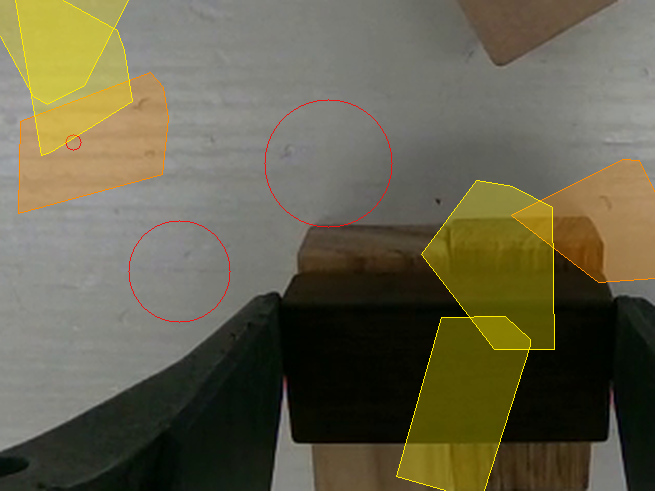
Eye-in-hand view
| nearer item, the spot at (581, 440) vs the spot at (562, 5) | The spot at (562, 5) |
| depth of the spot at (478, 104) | 15.6 cm |
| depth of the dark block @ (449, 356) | 14.3 cm |
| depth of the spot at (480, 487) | 17.1 cm |
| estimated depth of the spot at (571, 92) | 15.3 cm |
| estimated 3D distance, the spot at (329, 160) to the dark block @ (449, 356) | 4.7 cm |
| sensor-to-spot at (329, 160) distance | 16.5 cm |
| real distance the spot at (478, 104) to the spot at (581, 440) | 6.7 cm |
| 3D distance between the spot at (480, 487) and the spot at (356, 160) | 7.4 cm |
